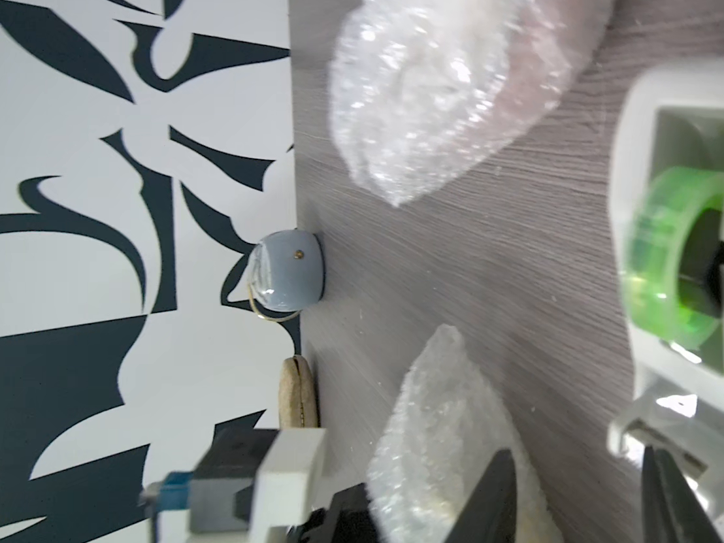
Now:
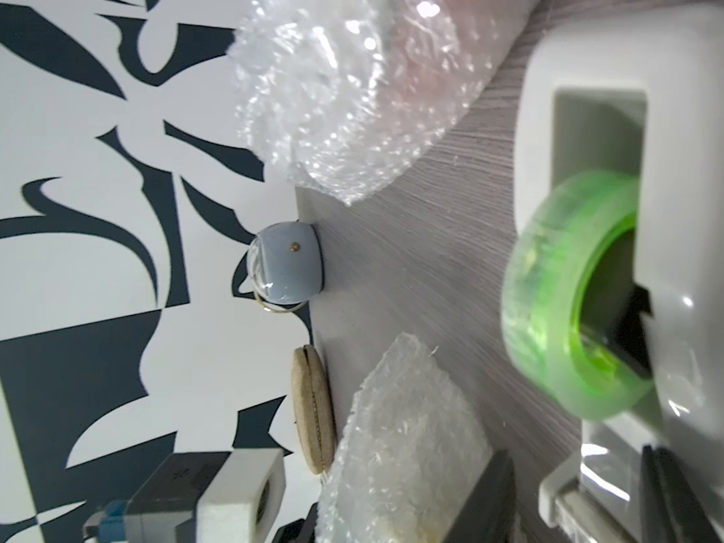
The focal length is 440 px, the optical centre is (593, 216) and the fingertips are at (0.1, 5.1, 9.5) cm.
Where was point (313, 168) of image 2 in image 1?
[387, 169]
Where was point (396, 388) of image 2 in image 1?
[438, 373]
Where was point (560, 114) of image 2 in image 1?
[659, 126]
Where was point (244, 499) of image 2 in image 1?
[301, 469]
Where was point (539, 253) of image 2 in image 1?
[648, 225]
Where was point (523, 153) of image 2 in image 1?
[623, 154]
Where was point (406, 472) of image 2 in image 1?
[451, 446]
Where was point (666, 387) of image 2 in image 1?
out of view
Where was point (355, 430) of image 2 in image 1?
[410, 405]
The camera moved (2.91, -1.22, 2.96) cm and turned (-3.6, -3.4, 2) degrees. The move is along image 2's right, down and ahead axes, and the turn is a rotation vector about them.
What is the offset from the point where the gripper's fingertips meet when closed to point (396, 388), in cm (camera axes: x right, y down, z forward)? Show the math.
In image 1: (438, 373)
Lens distortion: small
Without the rotation = (438, 373) rotated by (3.6, 3.4, -2) degrees = (474, 345)
Shift in x = 474 - 396 = 78 px
Pixels from centre = 474 - 593 = -119 px
Depth = (focal length × move right - pixels from centre × move ahead) / shift = (440 × 2.91 - (-119) × 2.96) / 78 = (1280.4 - (-352.24)) / 78 = 1632.64 / 78 = 20.9 cm
Right of the camera ≈ -9.3 cm
Down from the camera ≈ 7.6 cm
From the fingertips = (right, down, depth) - fingertips = (-9.3, 7.6, 20.9) - (0.1, 5.1, 9.5) = (-9.4, 2.5, 11.4) cm
Between the fingers? no
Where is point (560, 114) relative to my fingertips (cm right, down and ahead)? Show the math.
In image 1: (659, 126)
Lens distortion: small
Without the rotation = (659, 126) rotated by (3.6, 3.4, -2) degrees = (683, 93)
Shift in x = 683 - 560 = 123 px
Pixels from centre = 683 - 593 = 90 px
Depth = (focal length × move right - pixels from centre × move ahead) / shift = (440 × 2.91 - 90 × 2.96) / 123 = (1280.4 - 266.4) / 123 = 1014 / 123 = 8.2 cm
Right of the camera = (x - centre x) × depth / focal length = (560 - 593) × 8.2 / 440 = -0.6 cm
Down from the camera = (y - centre y) × depth / focal length = (114 - 216) × 8.2 / 440 = -1.9 cm
From the fingertips = (right, down, depth) - fingertips = (-0.6, -1.9, 8.2) - (0.1, 5.1, 9.5) = (-0.7, -7.0, -1.3) cm
Between the fingers? no
